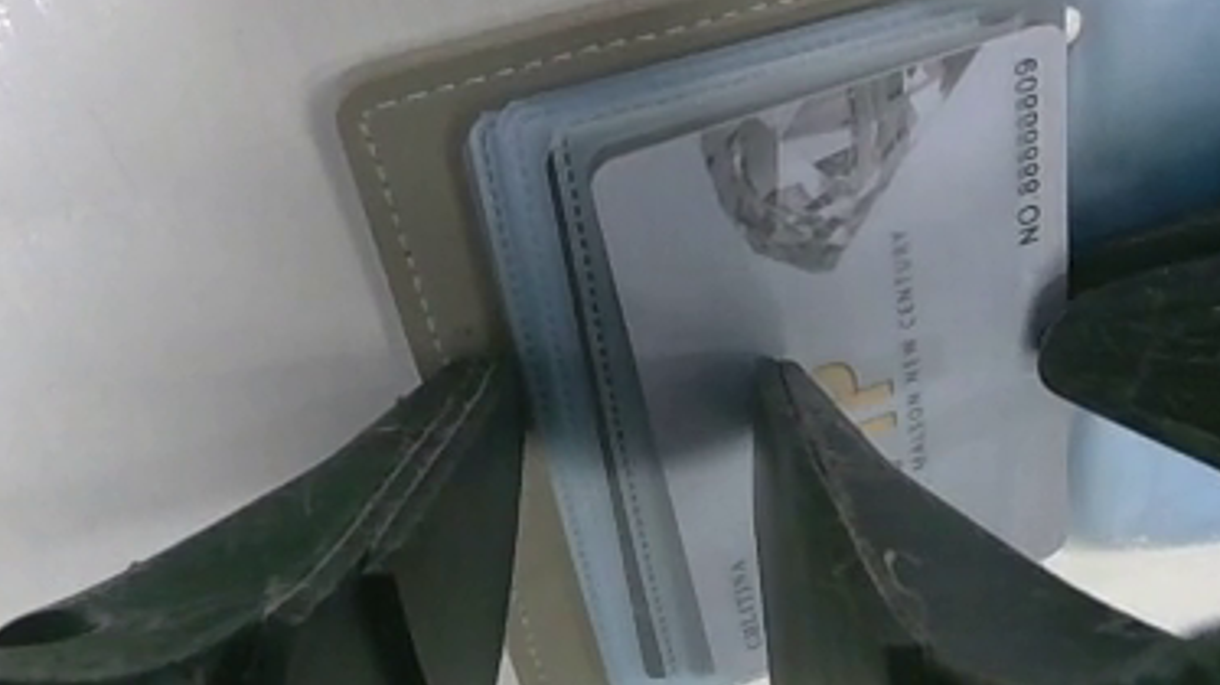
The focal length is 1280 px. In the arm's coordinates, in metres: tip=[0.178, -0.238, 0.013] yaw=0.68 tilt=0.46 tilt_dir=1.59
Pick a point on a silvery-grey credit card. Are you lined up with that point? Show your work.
Silvery-grey credit card: at (862, 259)
Spot straight below the gripper: (624, 373)
Error right in the picture ≈ 0.026 m
Error up in the picture ≈ 0.013 m
Picture right, in the arm's axes = (cos(yaw), sin(yaw)) = (cos(0.68), sin(0.68)) = (0.778, 0.629)
Picture up, in the arm's axes = (-sin(yaw), cos(yaw)) = (-0.629, 0.778)
Move = error right * picture right + error up * picture up = 0.026 * (0.778, 0.629) + 0.013 * (-0.629, 0.778) = (0.012, 0.026) m
Goal = tip + move = (0.178, -0.238) + (0.012, 0.026) = (0.190, -0.212) m
Distance to move = sqrt(0.012^2 + 0.026^2) = 0.029 m
Lined up (within 0.02 m)? 0.029 >= 0.02, so no
